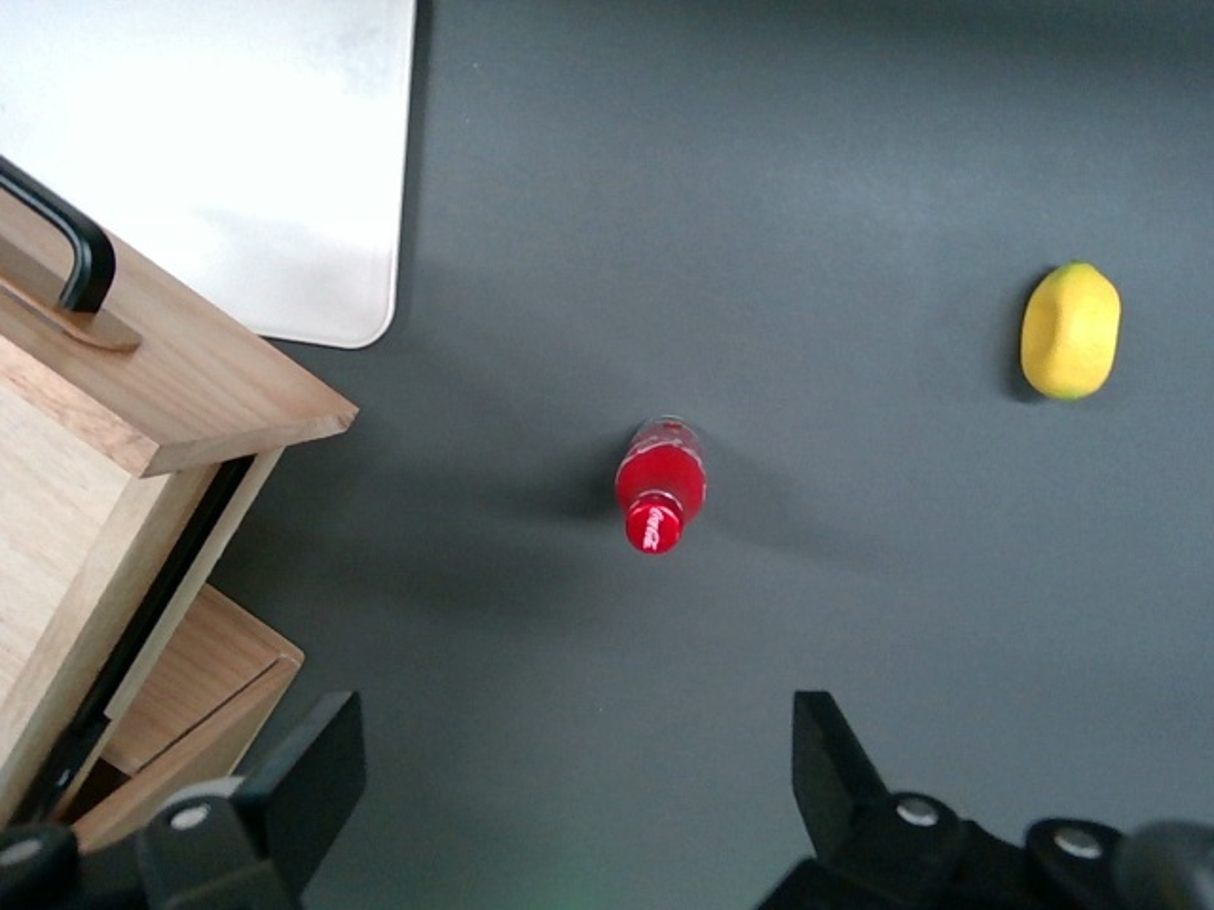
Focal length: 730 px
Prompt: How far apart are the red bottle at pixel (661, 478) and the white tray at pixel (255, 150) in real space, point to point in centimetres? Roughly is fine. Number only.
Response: 39

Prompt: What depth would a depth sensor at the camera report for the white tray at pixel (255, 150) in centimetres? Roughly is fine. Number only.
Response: 52

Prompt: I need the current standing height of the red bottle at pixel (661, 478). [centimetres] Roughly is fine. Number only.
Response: 19

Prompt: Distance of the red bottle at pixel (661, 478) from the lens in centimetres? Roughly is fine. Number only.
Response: 39

